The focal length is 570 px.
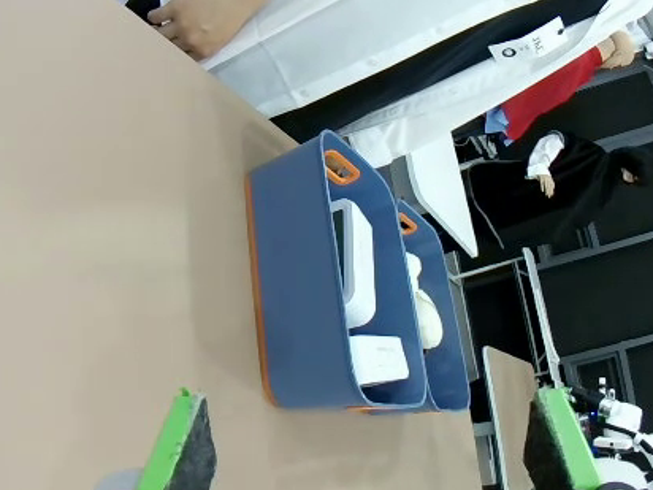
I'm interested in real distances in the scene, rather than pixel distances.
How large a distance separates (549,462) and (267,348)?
0.427 m

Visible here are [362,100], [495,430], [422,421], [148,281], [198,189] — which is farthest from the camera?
[495,430]

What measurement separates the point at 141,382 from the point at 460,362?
0.543m

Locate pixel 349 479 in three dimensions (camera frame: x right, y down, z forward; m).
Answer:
(0.024, 0.263, 0.608)

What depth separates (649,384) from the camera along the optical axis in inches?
167.53

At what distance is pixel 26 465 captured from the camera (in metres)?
0.278

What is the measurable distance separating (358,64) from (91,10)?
0.339 metres

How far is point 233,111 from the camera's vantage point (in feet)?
1.985

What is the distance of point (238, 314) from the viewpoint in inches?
20.28

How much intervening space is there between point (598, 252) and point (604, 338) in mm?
758

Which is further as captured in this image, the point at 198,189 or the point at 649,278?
the point at 649,278

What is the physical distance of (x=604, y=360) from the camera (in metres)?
4.495

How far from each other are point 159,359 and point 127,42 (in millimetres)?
274

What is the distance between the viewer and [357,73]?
0.679 m

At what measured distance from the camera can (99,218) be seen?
39.1 cm

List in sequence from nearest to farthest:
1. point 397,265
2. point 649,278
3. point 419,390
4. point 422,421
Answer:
1. point 419,390
2. point 397,265
3. point 422,421
4. point 649,278

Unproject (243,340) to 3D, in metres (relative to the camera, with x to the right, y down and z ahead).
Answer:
(-0.075, 0.085, 0.508)

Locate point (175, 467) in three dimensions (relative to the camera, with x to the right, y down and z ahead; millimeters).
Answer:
(-31, 45, 109)

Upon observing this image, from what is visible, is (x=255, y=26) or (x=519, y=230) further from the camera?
(x=519, y=230)

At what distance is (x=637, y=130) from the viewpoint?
183.44 inches

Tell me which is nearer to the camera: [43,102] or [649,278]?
[43,102]

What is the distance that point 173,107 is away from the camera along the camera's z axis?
0.506 m

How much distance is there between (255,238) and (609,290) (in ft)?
15.641
